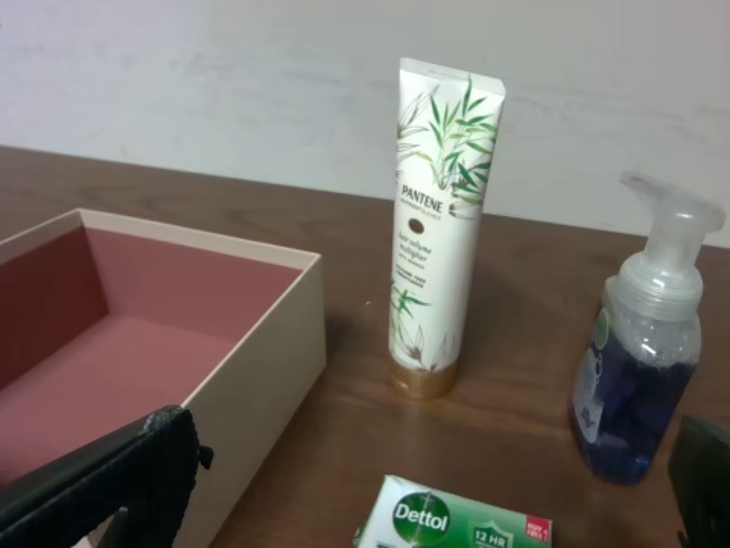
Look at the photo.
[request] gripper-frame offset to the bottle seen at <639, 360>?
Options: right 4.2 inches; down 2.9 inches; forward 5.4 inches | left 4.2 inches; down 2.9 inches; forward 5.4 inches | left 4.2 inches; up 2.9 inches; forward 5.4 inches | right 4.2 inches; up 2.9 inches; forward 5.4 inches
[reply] right 4.2 inches; down 2.9 inches; forward 5.4 inches
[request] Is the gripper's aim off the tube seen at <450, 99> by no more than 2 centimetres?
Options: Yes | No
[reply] No
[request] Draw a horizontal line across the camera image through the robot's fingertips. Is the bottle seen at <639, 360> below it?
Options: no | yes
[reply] no
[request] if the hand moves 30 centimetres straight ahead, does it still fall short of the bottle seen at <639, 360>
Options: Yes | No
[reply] No
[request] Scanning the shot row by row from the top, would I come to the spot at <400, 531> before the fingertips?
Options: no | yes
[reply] no
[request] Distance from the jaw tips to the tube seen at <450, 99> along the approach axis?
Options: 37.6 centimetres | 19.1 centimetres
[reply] 19.1 centimetres
